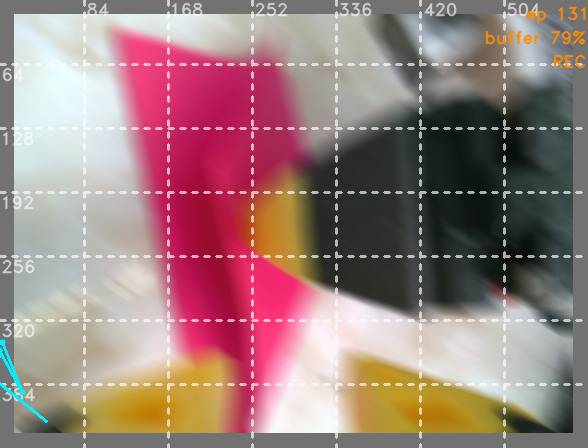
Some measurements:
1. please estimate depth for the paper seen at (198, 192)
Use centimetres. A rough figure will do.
16 cm
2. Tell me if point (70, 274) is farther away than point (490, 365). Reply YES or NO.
NO
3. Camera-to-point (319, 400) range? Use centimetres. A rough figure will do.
18 cm
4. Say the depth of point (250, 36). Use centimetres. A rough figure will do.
21 cm
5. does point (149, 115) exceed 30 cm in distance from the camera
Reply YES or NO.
NO
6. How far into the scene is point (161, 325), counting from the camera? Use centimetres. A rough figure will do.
14 cm
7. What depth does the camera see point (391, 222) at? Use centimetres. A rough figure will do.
10 cm
